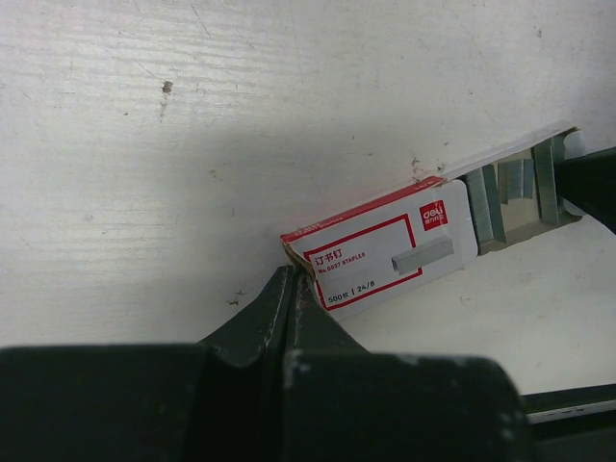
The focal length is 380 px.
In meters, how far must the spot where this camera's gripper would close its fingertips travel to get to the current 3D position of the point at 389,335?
0.06

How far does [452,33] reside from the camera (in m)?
0.14

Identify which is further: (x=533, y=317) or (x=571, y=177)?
(x=533, y=317)

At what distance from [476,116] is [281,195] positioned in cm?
8.5

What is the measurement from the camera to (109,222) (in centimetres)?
13.2

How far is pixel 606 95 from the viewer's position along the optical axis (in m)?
0.16

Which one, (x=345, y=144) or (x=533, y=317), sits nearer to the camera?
(x=345, y=144)

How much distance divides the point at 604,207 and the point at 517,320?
6.7 centimetres

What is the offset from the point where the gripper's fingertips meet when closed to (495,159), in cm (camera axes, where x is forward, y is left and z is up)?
(0.8, -8.4, 4.9)

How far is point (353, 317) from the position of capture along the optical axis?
6.46 inches

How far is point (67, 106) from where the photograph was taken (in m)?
0.12

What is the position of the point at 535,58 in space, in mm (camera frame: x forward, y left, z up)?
(150, -92, 71)

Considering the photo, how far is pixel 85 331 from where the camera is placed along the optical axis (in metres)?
0.14

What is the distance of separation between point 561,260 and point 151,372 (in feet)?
0.66

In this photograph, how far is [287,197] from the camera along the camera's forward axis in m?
0.14

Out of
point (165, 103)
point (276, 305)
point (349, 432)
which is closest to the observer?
point (349, 432)

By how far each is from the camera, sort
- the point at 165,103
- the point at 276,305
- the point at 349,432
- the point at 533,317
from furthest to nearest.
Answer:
the point at 533,317, the point at 165,103, the point at 276,305, the point at 349,432

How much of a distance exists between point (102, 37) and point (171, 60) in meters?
0.02

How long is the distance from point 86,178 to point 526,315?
20.1cm

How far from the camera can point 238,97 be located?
130mm

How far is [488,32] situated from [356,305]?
0.384 ft

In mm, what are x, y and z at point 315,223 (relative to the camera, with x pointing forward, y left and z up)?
(148, -4, 4)

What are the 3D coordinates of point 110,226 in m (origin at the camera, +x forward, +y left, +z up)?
(0.132, 0.069, 0.003)

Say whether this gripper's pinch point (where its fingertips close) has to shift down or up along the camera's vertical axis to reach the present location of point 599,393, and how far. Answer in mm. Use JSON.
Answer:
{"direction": "down", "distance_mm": 74}

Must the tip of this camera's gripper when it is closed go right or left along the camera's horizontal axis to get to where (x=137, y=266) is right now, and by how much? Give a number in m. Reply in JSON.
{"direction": "left", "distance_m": 0.057}

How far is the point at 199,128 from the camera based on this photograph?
13.0 centimetres

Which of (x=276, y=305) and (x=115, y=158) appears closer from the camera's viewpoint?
(x=276, y=305)
